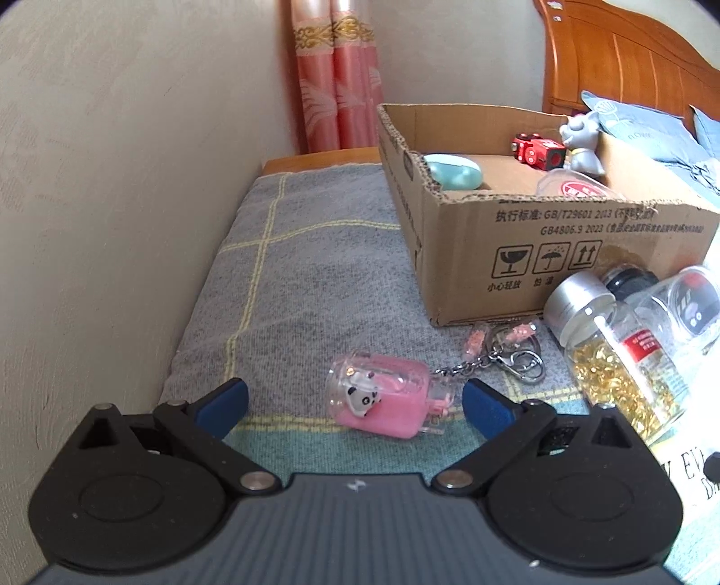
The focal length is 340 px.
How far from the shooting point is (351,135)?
637mm

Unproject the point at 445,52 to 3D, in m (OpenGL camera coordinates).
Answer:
(0.348, 0.966, -0.996)

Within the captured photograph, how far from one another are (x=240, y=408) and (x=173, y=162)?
173 mm

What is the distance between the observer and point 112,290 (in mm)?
134

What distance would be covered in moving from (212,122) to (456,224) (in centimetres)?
24.7

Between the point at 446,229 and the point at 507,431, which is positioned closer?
the point at 507,431

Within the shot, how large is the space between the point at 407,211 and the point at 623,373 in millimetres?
153

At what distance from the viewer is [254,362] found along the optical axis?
17.1cm

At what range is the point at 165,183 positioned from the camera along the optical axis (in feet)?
0.606

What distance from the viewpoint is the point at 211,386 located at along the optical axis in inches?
6.48

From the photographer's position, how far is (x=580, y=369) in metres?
0.139

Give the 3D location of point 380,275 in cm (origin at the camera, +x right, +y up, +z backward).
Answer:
(1.5, 1.7, -20.8)

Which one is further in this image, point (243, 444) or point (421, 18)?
point (421, 18)

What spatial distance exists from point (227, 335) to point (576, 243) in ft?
0.655

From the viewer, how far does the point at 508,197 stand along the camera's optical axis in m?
0.124

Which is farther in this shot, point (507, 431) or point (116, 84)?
point (116, 84)

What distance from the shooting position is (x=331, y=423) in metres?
0.145

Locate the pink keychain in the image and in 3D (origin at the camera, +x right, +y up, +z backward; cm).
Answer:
(383,403), at (1.1, -3.9, -12.6)
